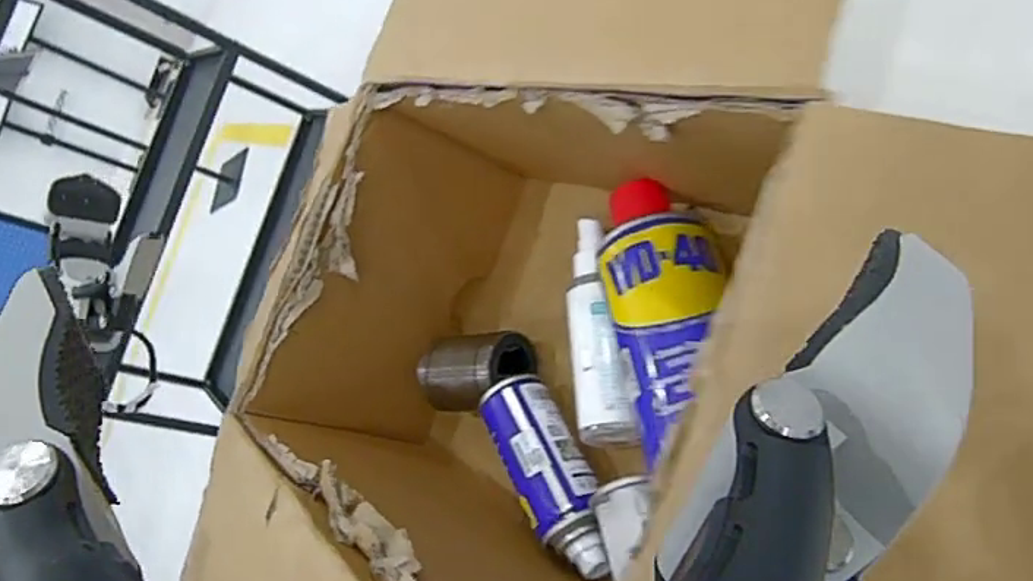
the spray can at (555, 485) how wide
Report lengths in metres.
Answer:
~0.04 m.
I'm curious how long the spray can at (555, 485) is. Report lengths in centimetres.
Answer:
~12 cm.
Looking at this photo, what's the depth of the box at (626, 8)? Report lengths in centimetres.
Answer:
~29 cm.
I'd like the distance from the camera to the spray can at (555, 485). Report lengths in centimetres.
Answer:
~39 cm.
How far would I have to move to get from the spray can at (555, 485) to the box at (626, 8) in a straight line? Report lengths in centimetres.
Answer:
~26 cm.
